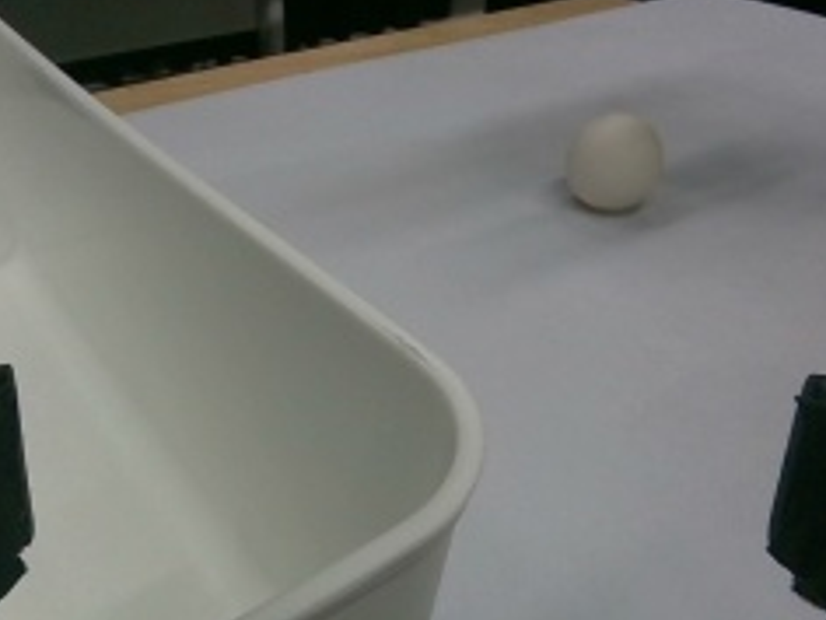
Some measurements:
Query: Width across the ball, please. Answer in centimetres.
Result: Around 4.0cm, I'd say.
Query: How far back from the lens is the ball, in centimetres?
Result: Estimated at 31.4cm.
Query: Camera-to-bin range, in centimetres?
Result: Looks like 23.1cm.
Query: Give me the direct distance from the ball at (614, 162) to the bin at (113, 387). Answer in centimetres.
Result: I'd say 22.1cm.
